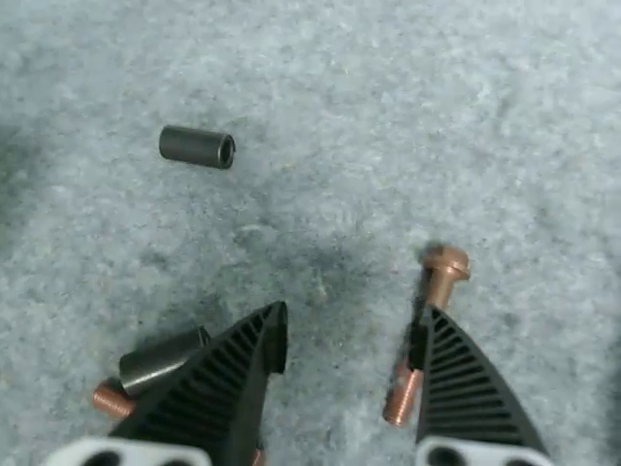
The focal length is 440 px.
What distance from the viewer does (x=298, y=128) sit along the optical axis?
23.2cm

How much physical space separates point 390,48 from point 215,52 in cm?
10.3

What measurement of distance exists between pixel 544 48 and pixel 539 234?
0.386ft

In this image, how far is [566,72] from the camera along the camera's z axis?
0.777 feet

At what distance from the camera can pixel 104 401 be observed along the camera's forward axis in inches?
6.82

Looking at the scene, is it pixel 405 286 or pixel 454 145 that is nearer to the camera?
pixel 405 286

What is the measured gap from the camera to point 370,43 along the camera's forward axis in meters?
0.256

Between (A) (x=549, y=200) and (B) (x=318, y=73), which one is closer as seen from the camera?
(A) (x=549, y=200)

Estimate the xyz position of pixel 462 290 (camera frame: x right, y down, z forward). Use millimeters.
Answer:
(60, 25, 188)

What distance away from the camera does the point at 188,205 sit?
0.708 ft

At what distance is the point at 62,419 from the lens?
0.176 meters

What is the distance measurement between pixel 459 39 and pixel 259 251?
0.169m

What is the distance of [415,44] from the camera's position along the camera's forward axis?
25.3 cm

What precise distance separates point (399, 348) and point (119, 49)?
239mm

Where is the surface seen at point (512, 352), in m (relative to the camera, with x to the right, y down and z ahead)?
(0.076, 0.048, 0.176)

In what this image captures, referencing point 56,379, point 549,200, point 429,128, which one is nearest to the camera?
point 56,379

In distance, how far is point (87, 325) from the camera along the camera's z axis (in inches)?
7.58
